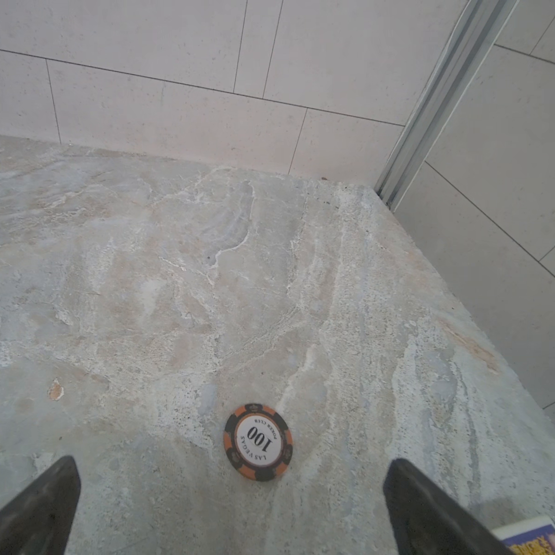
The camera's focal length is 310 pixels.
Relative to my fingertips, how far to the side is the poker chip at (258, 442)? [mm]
Right 13 millimetres.

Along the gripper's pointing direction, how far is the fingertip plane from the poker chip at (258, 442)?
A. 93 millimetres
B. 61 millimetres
B

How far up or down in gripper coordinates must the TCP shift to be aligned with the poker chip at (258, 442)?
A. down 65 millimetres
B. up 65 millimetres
A

